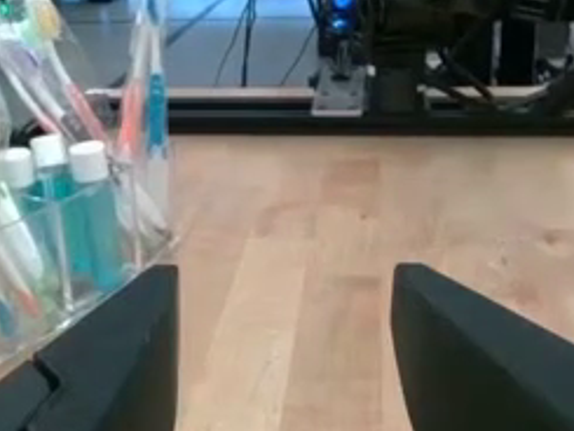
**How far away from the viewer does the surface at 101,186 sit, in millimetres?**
The surface at 101,186 sits about 455 millimetres away.

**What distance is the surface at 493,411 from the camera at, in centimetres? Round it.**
About 8 centimetres.

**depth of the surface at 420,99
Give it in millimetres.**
Roughly 758 millimetres from the viewpoint.

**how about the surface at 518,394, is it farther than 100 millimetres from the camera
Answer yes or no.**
No

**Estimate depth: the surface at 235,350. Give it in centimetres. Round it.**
The camera is 43 centimetres from the surface at 235,350.

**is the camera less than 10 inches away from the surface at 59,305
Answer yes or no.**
No

